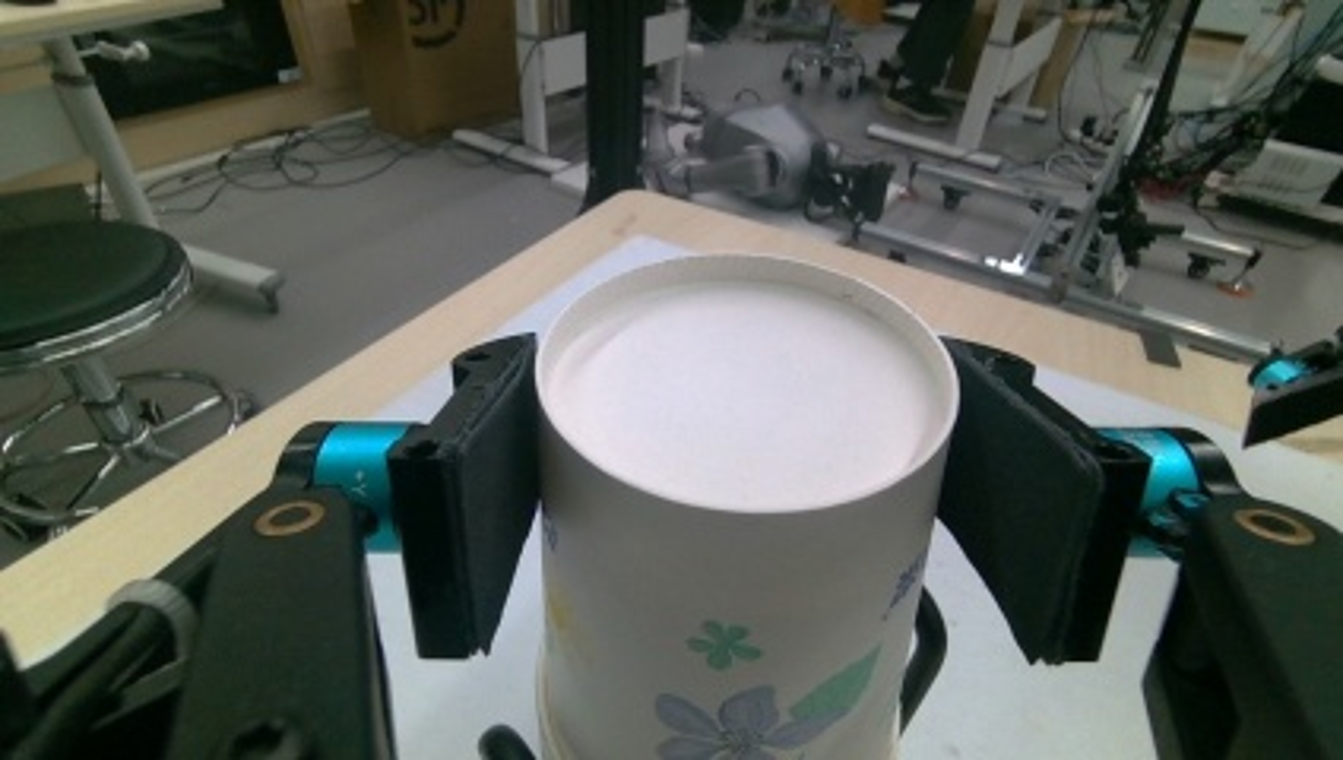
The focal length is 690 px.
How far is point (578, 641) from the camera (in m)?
0.097
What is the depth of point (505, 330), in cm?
43.3
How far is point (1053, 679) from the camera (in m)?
0.271
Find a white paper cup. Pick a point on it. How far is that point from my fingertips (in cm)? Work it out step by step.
Where the fingertips would meet: at (730, 425), depth ≈ 11.4 cm
White paper cup: at (749, 384), depth ≈ 9.5 cm
Ahead = object depth − fingertip depth = 9.5 − 11.4 = -1.9 cm
Right of the fingertips ≈ 0.1 cm
Down from the fingertips ≈ -0.7 cm
Straight-line distance = √(ahead² + right² + down²) = √((-1.9)² + 0.1² + (-0.7)²) = 2.0 cm
